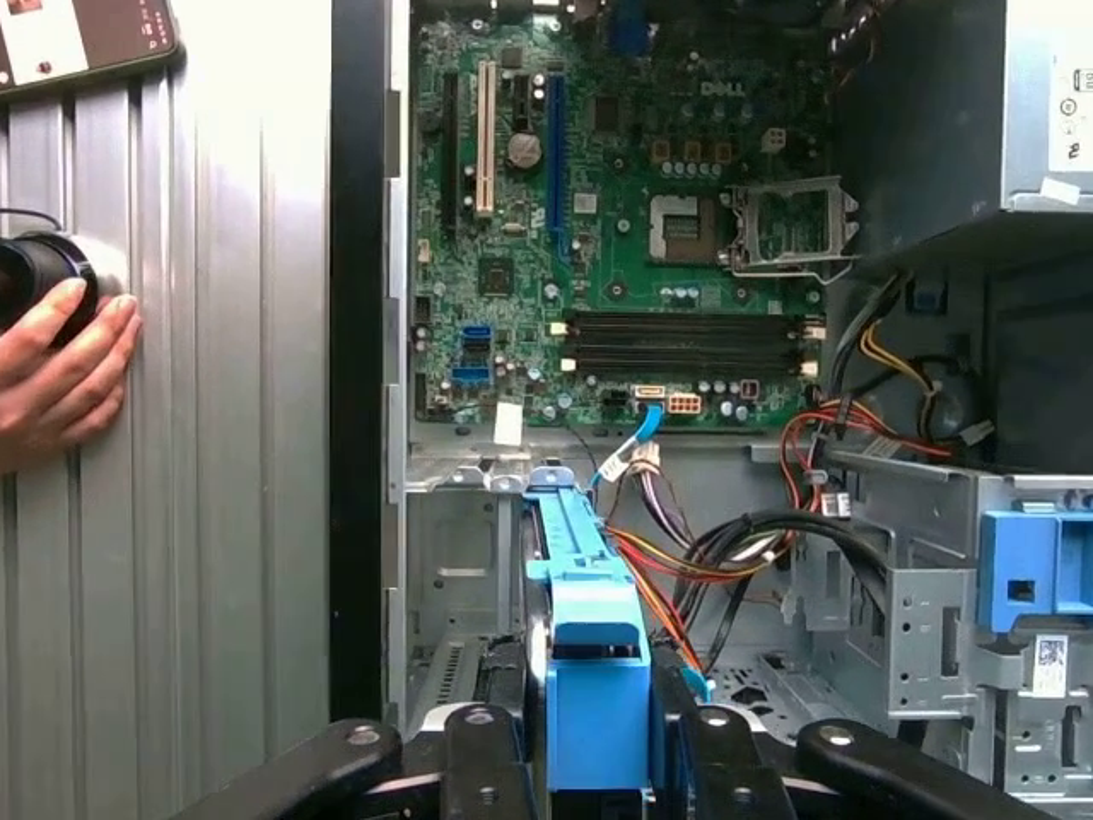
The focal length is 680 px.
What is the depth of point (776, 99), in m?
0.397
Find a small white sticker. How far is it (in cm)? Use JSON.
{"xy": [1049, 665], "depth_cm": 26.4}
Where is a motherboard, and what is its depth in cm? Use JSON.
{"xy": [632, 231], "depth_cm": 39.9}
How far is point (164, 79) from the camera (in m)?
0.405
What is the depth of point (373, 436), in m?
0.243
